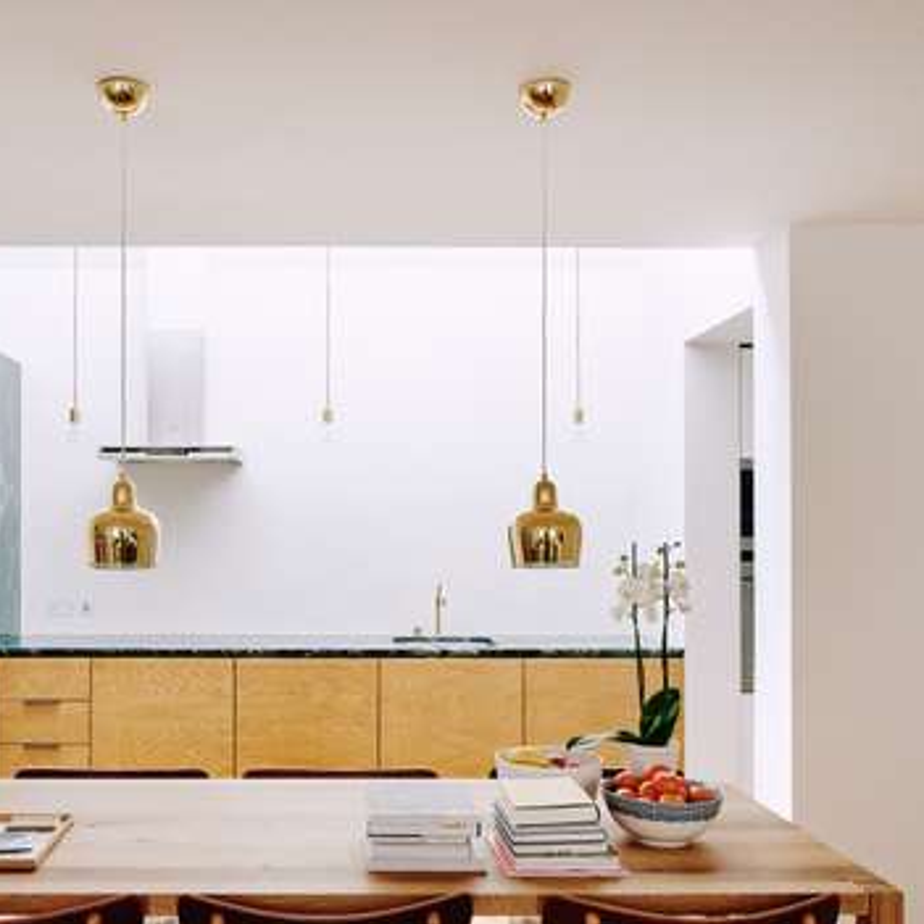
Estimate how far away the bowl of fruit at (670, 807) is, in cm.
237.3
